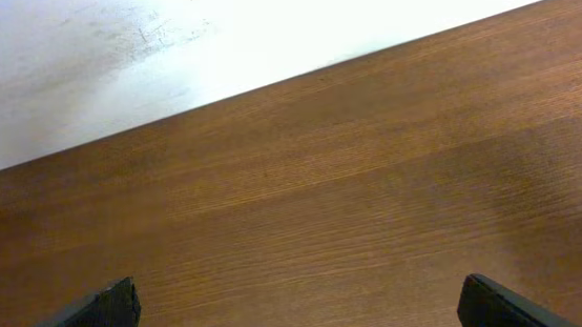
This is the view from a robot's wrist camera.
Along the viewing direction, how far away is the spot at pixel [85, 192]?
Estimated at 48.1 cm.
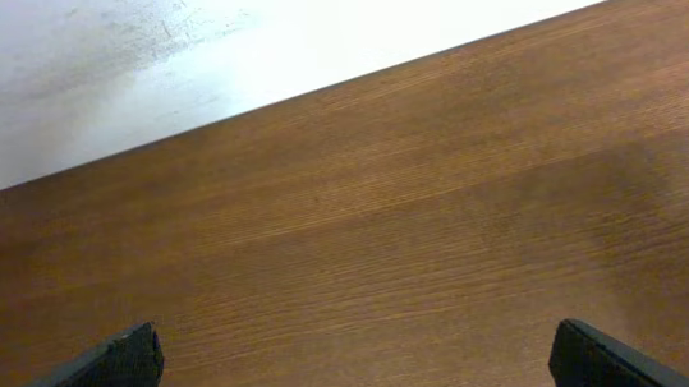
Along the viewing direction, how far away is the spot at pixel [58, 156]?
Estimated at 49.0 cm.
